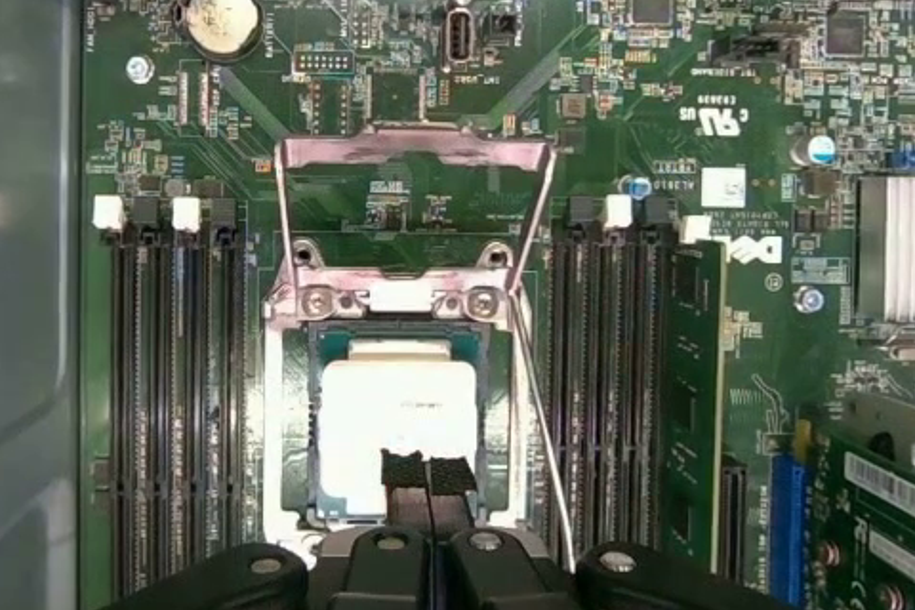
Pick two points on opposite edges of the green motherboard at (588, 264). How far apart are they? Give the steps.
Physical span ≈ 23.1 cm
Edges: (82, 263), (894, 265)
Apparent span = √((894 − 82)² + (265 − 263)²) = 812 px
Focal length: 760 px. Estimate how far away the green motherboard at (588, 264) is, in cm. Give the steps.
Depth = focal length × physical span ÷ apparent span = 760 × 23.1 ÷ 812 = 21.6 cm
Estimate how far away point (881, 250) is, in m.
0.214
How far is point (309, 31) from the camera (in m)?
0.216
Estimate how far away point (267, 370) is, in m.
0.216
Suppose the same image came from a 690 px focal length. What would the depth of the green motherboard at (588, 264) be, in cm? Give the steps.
Depth = focal length × physical span ÷ apparent span = 690 × 23.1 ÷ 812 = 19.6 cm
